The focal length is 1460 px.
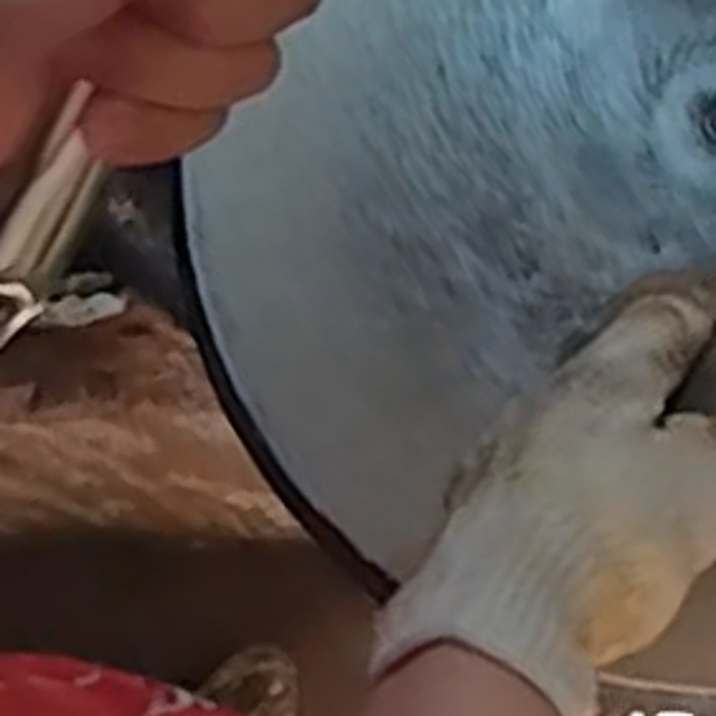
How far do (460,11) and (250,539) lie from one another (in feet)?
3.04

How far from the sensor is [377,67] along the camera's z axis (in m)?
0.53

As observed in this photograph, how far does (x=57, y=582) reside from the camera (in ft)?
4.61

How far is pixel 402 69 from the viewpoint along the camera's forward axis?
0.53 metres

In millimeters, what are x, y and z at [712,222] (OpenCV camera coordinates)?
(125, -48, 505)

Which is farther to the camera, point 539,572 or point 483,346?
point 483,346

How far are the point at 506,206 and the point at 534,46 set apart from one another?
0.208 ft

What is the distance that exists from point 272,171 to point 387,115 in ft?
0.15

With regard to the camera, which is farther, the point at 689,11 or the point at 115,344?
the point at 115,344

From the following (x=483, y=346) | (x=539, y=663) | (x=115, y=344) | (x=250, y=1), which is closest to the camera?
(x=250, y=1)

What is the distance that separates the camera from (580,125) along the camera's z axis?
20.54 inches

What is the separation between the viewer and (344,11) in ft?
1.76

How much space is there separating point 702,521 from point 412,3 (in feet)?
0.77

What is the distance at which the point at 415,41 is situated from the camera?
53.1 cm

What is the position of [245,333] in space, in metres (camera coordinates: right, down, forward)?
(-0.040, -0.009, 0.531)

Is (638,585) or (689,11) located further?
(689,11)

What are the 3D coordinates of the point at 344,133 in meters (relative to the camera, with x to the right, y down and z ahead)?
(-0.005, -0.082, 0.533)

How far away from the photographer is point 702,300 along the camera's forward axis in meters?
0.43

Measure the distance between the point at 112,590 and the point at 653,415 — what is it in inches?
41.97

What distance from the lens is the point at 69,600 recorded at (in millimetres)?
1401

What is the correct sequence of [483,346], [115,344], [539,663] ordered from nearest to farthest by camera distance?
[539,663], [483,346], [115,344]

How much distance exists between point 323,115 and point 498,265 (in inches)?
3.38

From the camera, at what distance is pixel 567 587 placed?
0.37 m
